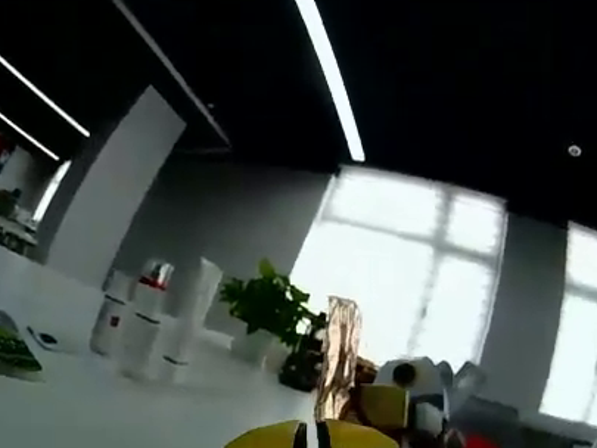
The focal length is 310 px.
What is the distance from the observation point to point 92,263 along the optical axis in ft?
8.029

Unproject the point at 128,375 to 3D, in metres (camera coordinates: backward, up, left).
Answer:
(-0.325, -0.184, 0.222)

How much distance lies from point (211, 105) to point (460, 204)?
256.2 cm

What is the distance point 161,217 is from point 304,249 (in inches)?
76.61

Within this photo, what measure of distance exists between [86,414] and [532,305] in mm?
2714

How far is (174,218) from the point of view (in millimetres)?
3506

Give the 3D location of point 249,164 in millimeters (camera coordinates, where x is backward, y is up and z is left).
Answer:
(-3519, 693, 552)

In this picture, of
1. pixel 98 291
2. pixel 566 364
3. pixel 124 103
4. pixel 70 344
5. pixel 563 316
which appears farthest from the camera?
pixel 124 103

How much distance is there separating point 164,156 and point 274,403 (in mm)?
3065

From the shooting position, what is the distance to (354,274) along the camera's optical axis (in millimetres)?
2551

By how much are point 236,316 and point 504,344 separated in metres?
2.025

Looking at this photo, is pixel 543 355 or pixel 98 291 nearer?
pixel 98 291

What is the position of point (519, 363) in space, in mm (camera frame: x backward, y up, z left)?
(-1743, -968, -1680)

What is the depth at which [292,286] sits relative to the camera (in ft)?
3.888

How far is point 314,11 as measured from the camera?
1.513m

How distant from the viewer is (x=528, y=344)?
5.847 feet

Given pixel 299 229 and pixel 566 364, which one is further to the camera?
pixel 299 229

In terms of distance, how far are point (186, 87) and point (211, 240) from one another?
158.7 centimetres

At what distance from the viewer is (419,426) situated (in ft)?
0.601

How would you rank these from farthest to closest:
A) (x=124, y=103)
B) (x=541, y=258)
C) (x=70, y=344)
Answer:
(x=124, y=103) > (x=541, y=258) > (x=70, y=344)

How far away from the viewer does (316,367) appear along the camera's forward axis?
0.905 m

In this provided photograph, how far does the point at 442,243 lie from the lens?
2427 millimetres

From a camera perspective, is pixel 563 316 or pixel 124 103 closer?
pixel 563 316
